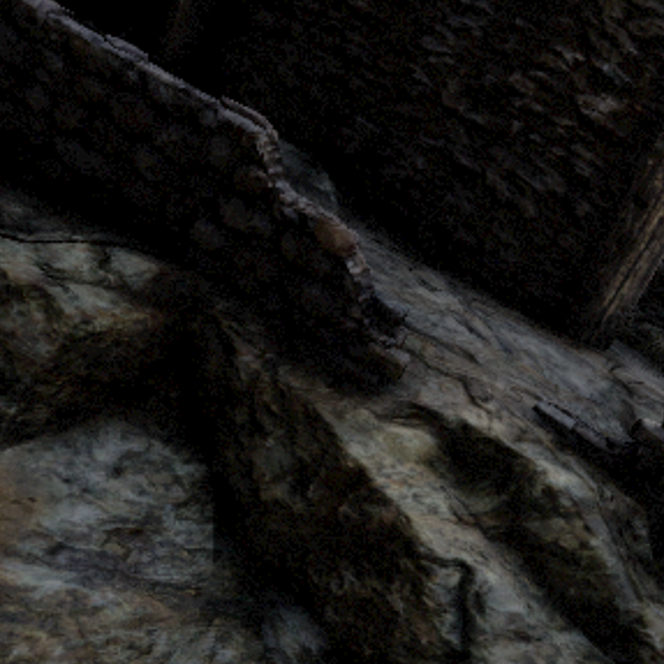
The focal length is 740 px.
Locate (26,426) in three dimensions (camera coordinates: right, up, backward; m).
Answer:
(-1.34, -0.45, -3.33)

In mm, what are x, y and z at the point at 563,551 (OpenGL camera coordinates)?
(1172, -1120, -3541)

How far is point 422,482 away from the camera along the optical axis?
350 cm

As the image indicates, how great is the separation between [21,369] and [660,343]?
5554 millimetres

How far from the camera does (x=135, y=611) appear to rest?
3.14 m

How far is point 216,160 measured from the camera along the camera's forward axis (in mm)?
3851

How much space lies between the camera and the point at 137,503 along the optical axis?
3.48m

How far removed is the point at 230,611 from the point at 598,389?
2.94m

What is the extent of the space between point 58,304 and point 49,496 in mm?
818

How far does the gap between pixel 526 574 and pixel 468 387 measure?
107 cm

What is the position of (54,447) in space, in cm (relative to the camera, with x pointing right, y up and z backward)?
(-123, -54, -335)

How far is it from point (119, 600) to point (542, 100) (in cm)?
492

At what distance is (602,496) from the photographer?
147 inches

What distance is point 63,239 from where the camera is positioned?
12.3 feet

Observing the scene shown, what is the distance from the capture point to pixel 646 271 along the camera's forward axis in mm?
5628

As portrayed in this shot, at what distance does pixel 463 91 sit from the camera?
21.3 feet

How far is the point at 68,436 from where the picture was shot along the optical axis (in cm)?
344

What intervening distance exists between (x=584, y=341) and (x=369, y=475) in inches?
121
